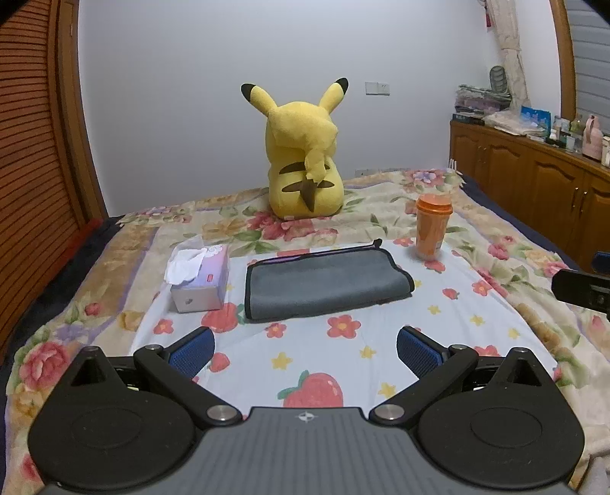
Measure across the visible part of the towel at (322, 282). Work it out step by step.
Actual span: about 30.5 cm
Edge pixels: (244, 296), (401, 268)
Span in pixels = sqrt((401 - 244)^2 + (296 - 268)^2) = 159 px
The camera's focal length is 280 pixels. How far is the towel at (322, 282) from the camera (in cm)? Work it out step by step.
Depth = focal length * actual span / span in pixels = 280 * 30.5 / 159 = 53.7 cm
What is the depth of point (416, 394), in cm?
6.6
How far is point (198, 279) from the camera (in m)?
0.471
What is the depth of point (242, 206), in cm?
97.4
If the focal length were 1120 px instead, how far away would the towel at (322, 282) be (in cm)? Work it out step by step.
Depth = focal length * actual span / span in pixels = 1120 * 30.5 / 159 = 214.8 cm
